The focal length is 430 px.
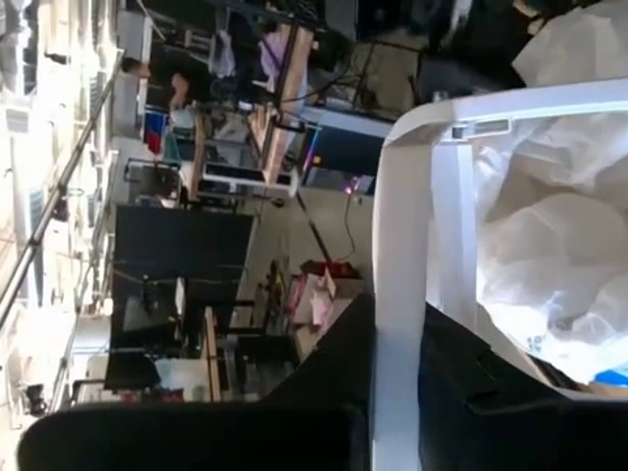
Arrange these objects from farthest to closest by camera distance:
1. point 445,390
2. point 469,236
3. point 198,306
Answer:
point 198,306, point 469,236, point 445,390

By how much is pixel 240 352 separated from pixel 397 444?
4166 millimetres

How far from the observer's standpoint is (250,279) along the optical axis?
557.9 cm

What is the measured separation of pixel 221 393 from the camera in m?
3.576

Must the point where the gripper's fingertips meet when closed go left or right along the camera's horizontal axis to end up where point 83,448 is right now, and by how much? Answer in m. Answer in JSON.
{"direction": "left", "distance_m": 0.039}

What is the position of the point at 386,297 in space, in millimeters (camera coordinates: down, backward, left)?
(12, -84, -15)

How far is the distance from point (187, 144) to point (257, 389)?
2364mm

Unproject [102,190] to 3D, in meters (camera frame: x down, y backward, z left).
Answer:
(-0.542, -5.316, 2.526)

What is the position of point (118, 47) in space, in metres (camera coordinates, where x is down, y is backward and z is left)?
(-2.206, -5.176, 2.284)

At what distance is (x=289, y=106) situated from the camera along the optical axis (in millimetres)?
2128

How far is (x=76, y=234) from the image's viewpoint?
529.5 cm

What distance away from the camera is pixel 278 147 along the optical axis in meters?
2.233

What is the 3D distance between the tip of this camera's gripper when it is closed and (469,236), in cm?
4.4

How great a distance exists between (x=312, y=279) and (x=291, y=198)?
1.863m

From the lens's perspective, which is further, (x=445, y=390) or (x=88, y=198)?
(x=88, y=198)

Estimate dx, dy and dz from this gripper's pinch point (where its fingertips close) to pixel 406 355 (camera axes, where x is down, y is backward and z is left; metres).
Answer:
(0.003, 0.027, 0.002)

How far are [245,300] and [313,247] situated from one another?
1.861 m

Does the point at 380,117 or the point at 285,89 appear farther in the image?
the point at 380,117

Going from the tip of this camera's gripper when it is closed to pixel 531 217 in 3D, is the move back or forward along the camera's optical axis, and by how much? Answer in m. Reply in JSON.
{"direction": "forward", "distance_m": 0.205}

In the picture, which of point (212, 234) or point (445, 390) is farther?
point (212, 234)

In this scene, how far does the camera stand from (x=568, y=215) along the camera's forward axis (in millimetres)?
301

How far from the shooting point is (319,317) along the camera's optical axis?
286.4 cm

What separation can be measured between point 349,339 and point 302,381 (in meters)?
0.017

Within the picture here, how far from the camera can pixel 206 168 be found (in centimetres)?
399.8

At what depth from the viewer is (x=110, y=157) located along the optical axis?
527.8cm

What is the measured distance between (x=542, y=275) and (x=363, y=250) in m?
2.737

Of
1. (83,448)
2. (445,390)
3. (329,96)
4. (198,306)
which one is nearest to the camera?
(83,448)
